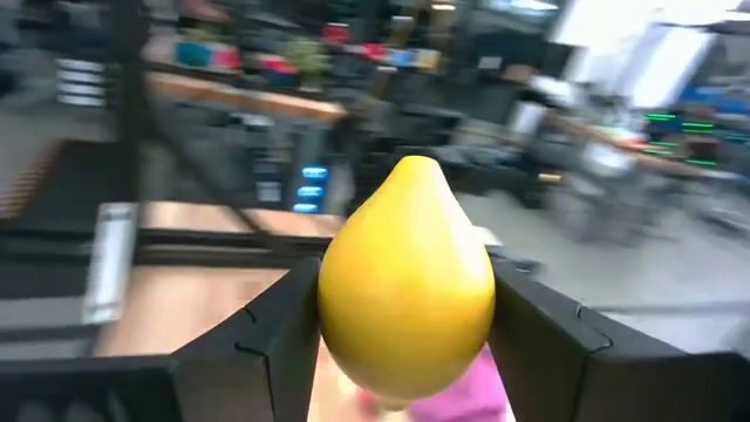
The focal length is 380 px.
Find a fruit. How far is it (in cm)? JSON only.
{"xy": [407, 281], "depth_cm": 8.1}
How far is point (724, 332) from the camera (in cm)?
261.4
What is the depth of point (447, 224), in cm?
8.5
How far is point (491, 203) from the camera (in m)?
3.491
